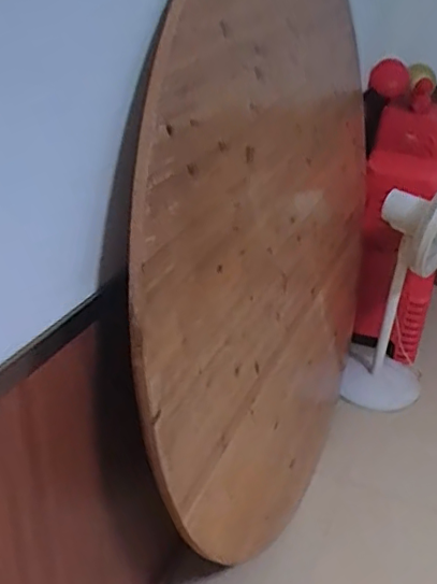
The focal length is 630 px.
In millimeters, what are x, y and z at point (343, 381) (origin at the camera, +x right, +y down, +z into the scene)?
(428, 306, 2143)

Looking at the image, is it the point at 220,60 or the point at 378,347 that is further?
the point at 378,347

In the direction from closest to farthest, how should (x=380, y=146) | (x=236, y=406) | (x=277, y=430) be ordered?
(x=236, y=406) < (x=277, y=430) < (x=380, y=146)

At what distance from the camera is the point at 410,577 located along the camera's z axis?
1737 mm

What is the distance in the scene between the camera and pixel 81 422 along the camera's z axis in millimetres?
1074

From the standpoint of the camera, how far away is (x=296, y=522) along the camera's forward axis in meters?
1.741

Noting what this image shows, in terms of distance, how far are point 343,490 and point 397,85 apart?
155.8cm

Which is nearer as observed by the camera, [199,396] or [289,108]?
[199,396]

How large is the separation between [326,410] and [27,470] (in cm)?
124.8

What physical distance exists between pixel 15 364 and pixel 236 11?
742 millimetres

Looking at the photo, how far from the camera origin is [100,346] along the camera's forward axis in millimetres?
1030

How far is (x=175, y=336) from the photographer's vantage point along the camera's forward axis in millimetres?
1009

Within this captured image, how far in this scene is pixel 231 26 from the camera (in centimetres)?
116.2

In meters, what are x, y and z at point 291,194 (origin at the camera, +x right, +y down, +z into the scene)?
(0.170, -0.225, 1.477)

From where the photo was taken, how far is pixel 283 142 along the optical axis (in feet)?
4.617

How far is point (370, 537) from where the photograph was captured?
1796 mm

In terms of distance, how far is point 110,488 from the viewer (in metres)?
1.236

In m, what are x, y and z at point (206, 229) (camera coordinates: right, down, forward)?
(-0.019, -0.105, 1.089)

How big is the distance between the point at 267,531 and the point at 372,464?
59.0 centimetres

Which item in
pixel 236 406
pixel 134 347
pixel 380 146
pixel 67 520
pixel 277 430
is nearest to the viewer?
pixel 134 347

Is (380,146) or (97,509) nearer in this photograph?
(97,509)

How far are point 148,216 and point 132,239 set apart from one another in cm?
4.2

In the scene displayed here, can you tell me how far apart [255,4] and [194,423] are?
0.778 metres
